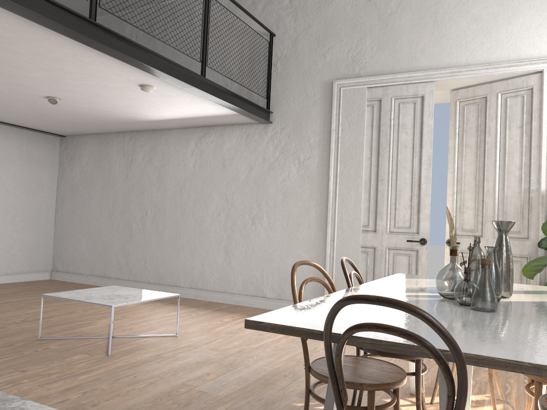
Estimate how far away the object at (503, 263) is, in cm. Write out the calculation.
Edge pixels: (504, 220), (502, 297)
Actual size: about 39.0 cm
Size in the image = sqrt((504 - 502)^2 + (297 - 220)^2) = 77 px
Focal length: about 470 px
Distance from the camera = focal length * actual size / size in the image = 470 * 39.0 / 77 = 238.1 cm
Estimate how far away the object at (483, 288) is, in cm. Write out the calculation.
Edge pixels: (489, 258), (483, 311)
Actual size: about 21.8 cm
Size in the image = sqrt((489 - 483)^2 + (311 - 258)^2) = 53 px
Distance from the camera = focal length * actual size / size in the image = 470 * 21.8 / 53 = 193.3 cm
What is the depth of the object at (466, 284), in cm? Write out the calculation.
Edge pixels: (475, 243), (457, 301)
Actual size: about 26.8 cm
Size in the image = sqrt((475 - 457)^2 + (301 - 243)^2) = 61 px
Distance from the camera = focal length * actual size / size in the image = 470 * 26.8 / 61 = 206.5 cm
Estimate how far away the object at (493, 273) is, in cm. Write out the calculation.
Edge pixels: (490, 246), (498, 301)
Actual size: about 26.3 cm
Size in the image = sqrt((498 - 490)^2 + (301 - 246)^2) = 56 px
Distance from the camera = focal length * actual size / size in the image = 470 * 26.3 / 56 = 220.7 cm
